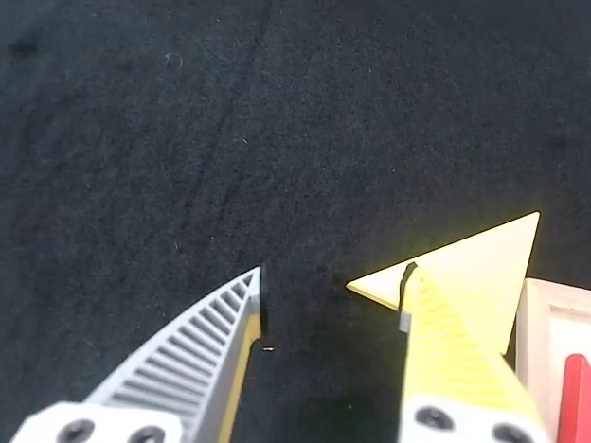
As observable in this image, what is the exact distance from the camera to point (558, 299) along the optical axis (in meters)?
0.180

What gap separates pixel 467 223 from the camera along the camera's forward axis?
189mm

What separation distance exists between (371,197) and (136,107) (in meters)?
0.109

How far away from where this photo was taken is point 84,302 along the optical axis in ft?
0.529

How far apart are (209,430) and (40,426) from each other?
1.19 inches

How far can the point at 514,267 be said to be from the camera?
18.1 centimetres

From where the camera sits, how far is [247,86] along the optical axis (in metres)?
0.194

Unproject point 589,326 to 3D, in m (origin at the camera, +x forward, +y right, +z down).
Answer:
(0.181, 0.122, 0.043)

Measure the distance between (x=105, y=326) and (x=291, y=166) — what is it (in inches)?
3.82

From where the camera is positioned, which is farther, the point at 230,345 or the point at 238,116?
the point at 238,116

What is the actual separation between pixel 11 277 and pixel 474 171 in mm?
196

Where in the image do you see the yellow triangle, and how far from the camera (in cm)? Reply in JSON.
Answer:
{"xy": [476, 263], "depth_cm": 17.8}

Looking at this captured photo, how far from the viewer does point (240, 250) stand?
174mm

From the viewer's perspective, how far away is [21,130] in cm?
17.5

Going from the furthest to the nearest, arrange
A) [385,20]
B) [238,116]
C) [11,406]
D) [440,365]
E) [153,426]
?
[385,20] > [238,116] > [11,406] > [440,365] > [153,426]

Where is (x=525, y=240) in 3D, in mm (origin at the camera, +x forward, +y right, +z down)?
(186, 97, 8)

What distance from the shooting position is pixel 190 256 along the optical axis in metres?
0.171

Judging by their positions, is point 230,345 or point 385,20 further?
point 385,20
